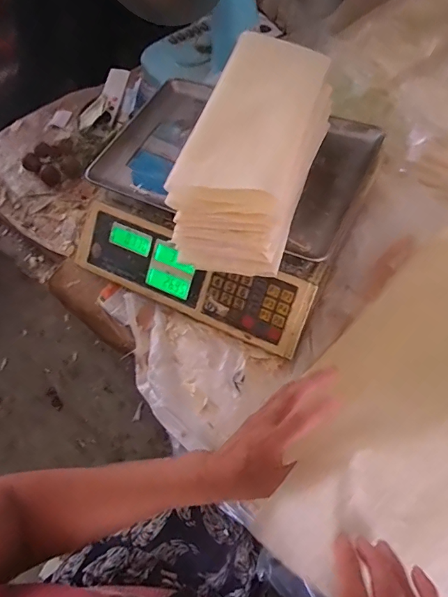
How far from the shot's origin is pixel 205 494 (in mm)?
392

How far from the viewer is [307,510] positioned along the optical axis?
1.160 feet

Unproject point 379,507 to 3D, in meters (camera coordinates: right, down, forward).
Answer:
(0.135, 0.181, 0.365)

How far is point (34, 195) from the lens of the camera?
0.727 meters

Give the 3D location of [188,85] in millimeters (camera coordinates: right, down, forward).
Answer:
(-56, -338, 668)

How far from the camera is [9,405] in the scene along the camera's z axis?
1005 millimetres

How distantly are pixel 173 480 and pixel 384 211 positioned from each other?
45.0 centimetres

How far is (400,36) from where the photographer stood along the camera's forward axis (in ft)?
2.018

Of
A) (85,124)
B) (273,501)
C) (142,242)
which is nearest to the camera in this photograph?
(273,501)

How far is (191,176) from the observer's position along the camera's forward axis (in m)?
0.416

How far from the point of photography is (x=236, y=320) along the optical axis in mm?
523

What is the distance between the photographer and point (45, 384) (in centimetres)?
102.7

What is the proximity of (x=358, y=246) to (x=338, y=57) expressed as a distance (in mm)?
306

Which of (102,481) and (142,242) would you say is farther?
(142,242)

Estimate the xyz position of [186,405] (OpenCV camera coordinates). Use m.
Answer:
(-0.045, 0.131, 0.513)

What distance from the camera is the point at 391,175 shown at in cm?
61.8

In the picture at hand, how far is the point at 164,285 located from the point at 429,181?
413mm

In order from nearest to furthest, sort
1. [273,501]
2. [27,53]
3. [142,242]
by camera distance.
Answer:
[273,501]
[142,242]
[27,53]

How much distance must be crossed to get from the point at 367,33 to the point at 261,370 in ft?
1.726

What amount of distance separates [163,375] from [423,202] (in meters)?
0.439

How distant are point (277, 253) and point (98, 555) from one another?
40.9 cm

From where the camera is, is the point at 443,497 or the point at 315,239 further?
the point at 315,239
